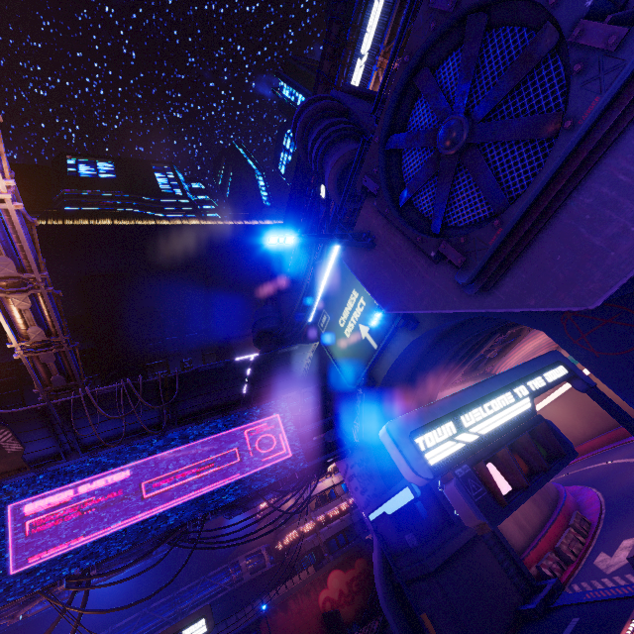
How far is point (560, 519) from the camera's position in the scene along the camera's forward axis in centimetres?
2166

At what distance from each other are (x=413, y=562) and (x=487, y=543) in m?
4.62

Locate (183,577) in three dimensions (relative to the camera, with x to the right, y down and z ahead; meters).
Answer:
(-15.68, 30.61, 37.31)

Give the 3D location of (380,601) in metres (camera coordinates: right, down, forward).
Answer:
(3.68, 16.38, 18.23)

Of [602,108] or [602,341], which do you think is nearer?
[602,108]

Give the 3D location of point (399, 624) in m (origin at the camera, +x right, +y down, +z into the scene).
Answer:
(4.49, 16.71, 17.22)

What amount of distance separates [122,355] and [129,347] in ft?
6.84

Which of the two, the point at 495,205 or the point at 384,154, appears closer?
the point at 495,205

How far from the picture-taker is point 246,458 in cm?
1788

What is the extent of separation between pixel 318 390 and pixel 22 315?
18287 millimetres

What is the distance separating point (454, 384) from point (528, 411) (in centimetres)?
1905

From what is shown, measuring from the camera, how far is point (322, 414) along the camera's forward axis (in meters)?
23.0

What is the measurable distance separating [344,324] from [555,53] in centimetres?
1496

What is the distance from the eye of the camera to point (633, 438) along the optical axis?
36656 millimetres

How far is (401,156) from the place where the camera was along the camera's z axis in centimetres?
754

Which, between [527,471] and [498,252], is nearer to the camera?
[527,471]

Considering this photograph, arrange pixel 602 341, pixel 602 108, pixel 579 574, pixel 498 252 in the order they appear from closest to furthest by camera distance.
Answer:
pixel 602 108 → pixel 498 252 → pixel 602 341 → pixel 579 574

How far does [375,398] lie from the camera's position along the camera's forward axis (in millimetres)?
18594

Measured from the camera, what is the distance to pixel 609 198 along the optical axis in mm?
4891

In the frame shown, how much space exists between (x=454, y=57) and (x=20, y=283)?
22034mm

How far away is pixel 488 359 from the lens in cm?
2311

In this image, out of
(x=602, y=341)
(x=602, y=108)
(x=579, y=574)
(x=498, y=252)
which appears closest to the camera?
(x=602, y=108)

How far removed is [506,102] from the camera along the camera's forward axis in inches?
213
